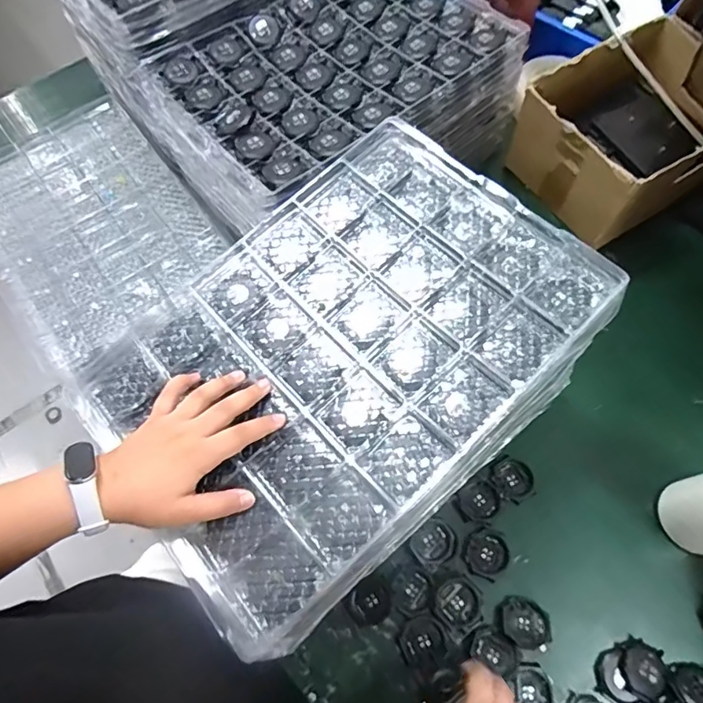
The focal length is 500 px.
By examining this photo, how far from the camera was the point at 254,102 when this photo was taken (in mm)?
652

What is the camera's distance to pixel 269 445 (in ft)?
1.455

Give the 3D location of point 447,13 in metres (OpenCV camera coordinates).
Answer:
(0.135, -0.478, 0.714)

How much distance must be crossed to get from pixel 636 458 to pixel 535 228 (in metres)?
0.350

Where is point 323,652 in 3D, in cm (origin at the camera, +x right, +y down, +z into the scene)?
(-3.0, 32.6, 54.7)

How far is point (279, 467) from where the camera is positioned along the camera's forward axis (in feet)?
1.431

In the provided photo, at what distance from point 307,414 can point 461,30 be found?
1.926 ft

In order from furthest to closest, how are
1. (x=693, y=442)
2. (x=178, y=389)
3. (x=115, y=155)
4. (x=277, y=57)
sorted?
(x=115, y=155)
(x=277, y=57)
(x=693, y=442)
(x=178, y=389)

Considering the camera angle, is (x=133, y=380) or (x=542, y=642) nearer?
(x=133, y=380)

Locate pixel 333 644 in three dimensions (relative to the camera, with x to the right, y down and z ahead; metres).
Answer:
(-0.019, 0.319, 0.550)

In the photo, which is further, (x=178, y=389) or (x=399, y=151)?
(x=399, y=151)

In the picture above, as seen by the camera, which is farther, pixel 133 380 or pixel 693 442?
pixel 693 442

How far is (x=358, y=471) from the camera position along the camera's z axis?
1.385ft

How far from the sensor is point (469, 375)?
44.7cm

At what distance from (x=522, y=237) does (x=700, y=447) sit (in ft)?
1.221

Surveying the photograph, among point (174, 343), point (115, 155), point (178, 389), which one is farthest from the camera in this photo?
point (115, 155)

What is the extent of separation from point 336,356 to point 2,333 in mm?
1469

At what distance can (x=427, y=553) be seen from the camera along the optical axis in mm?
576

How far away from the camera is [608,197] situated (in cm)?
68.2

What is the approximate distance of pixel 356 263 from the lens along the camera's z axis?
19.97 inches

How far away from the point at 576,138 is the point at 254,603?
671 mm

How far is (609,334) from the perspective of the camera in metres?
0.684

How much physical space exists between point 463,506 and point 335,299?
29.5 cm
